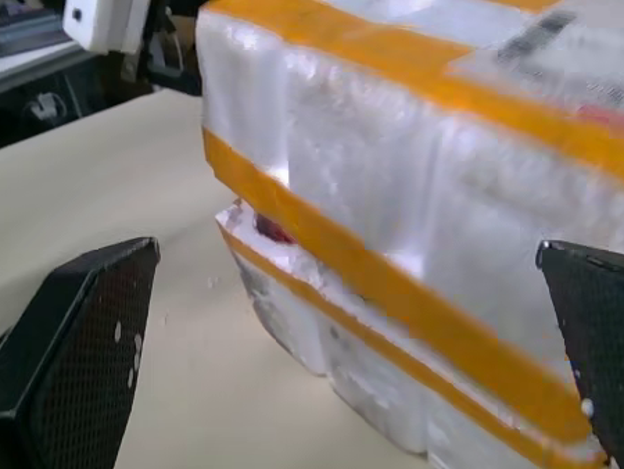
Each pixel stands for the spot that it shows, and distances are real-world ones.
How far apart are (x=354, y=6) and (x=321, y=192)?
3.26 inches

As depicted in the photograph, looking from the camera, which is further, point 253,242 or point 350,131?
point 253,242

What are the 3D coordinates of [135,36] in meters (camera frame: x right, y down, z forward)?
(-0.098, -0.110, 0.295)

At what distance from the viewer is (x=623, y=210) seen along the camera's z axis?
0.452ft

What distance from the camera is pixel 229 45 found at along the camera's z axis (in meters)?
0.24

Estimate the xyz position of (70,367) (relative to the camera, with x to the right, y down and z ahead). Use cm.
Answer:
(-2.9, 1.6, 6.3)

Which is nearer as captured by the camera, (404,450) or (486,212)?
(486,212)

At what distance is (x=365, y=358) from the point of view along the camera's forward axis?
0.930 feet

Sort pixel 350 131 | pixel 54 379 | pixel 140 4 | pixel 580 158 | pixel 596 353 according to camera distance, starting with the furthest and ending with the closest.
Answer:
pixel 140 4 → pixel 350 131 → pixel 580 158 → pixel 596 353 → pixel 54 379

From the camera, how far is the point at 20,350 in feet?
0.20

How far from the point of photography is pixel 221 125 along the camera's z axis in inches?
10.62

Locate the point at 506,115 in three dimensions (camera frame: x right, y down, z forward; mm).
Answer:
(55, -34, 159)

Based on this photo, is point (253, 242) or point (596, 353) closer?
point (596, 353)

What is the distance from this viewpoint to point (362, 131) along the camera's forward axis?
19.4 cm

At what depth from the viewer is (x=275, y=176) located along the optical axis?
25.5cm

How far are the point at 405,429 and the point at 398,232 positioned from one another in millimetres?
139

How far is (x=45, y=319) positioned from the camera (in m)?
0.07

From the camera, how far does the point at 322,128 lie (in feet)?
0.69

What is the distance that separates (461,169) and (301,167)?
84mm

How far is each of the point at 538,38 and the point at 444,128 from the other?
0.06 meters

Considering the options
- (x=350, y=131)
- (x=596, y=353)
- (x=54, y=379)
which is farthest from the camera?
(x=350, y=131)

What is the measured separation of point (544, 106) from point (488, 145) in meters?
0.02

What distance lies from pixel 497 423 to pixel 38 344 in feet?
0.65
